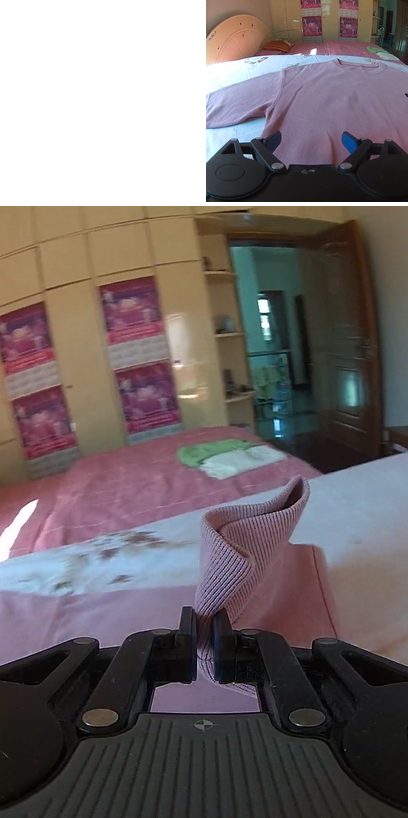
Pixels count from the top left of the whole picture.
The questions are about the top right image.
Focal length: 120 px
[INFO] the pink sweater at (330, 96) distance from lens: 251mm
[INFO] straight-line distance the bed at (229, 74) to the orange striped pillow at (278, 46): 1272mm
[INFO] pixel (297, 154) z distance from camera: 158mm
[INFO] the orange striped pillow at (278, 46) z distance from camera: 1466mm
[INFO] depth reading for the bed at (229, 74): 381mm
